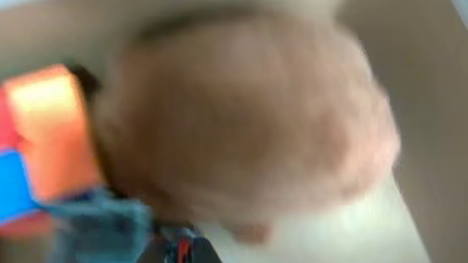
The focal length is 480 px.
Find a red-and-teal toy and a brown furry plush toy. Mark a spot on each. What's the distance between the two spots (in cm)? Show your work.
Red-and-teal toy: pixel (16, 123), depth ≈ 18.2 cm
Brown furry plush toy: pixel (247, 136), depth ≈ 14.3 cm
Difference across the image ≈ 8.1 cm
Depth difference = 18.2 - 14.3 = 3.9 cm
Straight-line distance = √(difference across the image² + depth difference²) = √(8.1² + 3.9²) = 9.0 cm
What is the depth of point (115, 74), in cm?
17.3
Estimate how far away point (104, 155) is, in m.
0.179
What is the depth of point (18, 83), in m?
0.188
